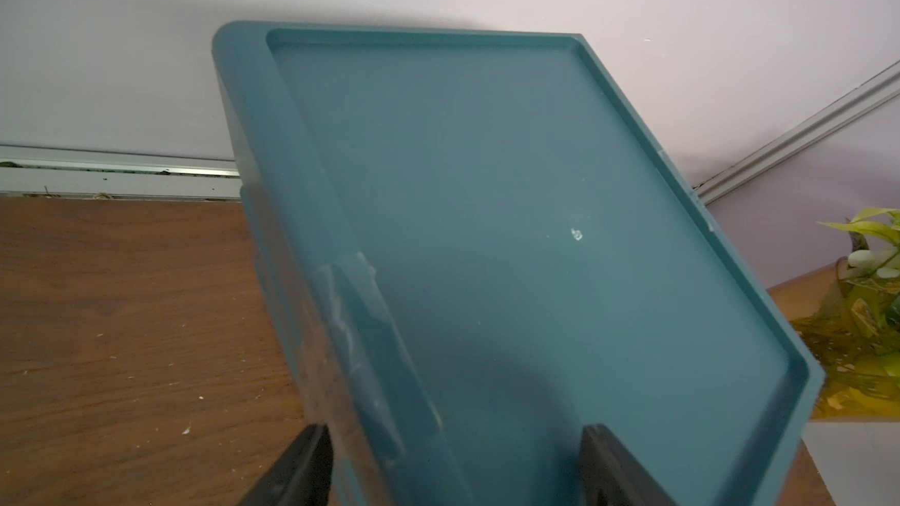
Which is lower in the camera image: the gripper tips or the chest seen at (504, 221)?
the gripper tips
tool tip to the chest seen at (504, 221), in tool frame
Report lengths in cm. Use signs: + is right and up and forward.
1.5, 3.1, 5.1
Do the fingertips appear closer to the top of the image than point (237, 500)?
yes
